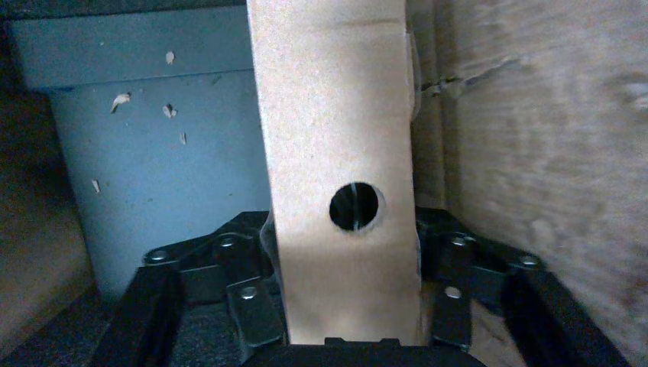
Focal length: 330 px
Q1. From where the camera sits, does the surface at (x=86, y=34) lie nearer than the surface at (x=142, y=233)?
A1. Yes.

Q2. Length of the straight line joining the surface at (x=72, y=43) and the surface at (x=62, y=267)? Reply in plain English.
A2. roughly 6.4 in

Q3. When you look at this picture and think about how far things are from the camera, which would you say is nearer, the surface at (x=62, y=267) or the surface at (x=516, y=269)? Reply in plain English.
A3. The surface at (x=516, y=269) is closer to the camera.

